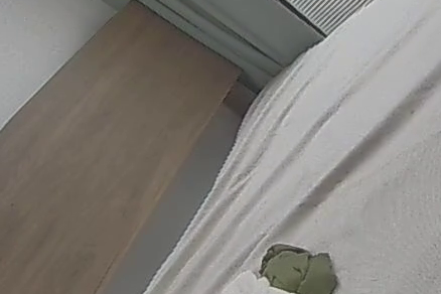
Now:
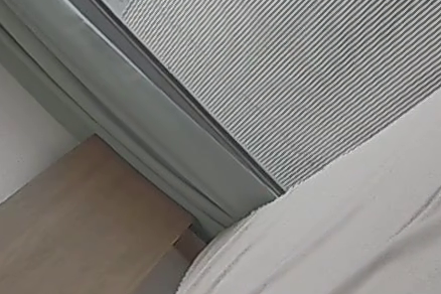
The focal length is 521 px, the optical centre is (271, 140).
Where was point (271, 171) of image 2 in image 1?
[312, 17]
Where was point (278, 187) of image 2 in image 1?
[322, 30]
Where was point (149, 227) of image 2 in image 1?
[199, 83]
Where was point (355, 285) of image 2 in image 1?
out of view
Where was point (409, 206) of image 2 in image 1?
out of view
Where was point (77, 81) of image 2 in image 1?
out of view
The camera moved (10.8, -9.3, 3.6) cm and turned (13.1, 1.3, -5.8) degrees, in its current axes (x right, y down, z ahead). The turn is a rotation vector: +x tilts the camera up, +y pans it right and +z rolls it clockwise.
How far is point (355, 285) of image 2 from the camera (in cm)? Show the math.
In image 1: out of view, so can't triangulate
Estimated depth ≈ 59.4 cm
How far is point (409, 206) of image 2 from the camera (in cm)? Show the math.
In image 1: out of view, so can't triangulate
Estimated depth ≈ 66.4 cm
